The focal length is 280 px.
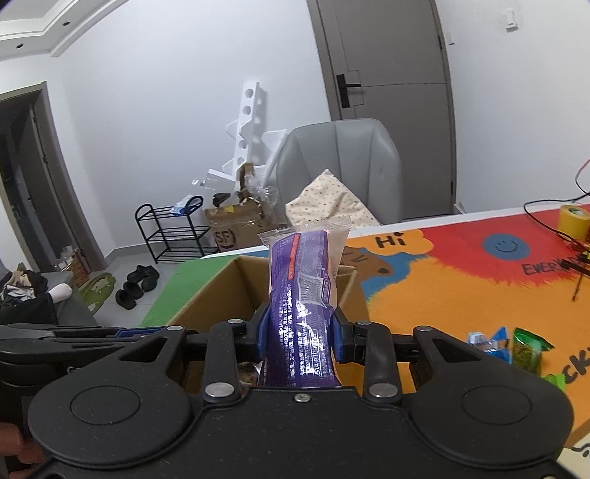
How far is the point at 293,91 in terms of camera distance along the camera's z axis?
1.714m

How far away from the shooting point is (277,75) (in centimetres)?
166.3

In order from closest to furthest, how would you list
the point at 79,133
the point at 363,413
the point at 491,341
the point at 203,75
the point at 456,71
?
the point at 363,413, the point at 491,341, the point at 456,71, the point at 203,75, the point at 79,133

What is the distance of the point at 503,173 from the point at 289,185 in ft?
3.715

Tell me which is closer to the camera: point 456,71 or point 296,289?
point 296,289

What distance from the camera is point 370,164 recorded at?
40.06 inches

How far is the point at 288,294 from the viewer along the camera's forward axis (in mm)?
130

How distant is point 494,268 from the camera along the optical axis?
362 mm

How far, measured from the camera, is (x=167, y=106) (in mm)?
1803

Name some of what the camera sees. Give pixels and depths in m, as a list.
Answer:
- long purple-wrapped snack roll [305,279]: 0.134 m
- blue packet [485,341]: 0.230 m
- colourful mat [462,291]: 0.343 m

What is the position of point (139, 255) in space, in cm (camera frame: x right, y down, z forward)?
(-156.1, 16.0, 249.4)

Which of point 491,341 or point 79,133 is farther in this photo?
point 79,133

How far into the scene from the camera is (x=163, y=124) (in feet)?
6.140

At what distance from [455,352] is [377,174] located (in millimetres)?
999

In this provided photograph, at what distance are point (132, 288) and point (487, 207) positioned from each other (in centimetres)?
256.3

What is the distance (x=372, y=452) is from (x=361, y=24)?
6.780ft

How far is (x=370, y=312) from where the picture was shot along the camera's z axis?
356 mm

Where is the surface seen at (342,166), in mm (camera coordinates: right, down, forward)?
(190, -293, 1082)
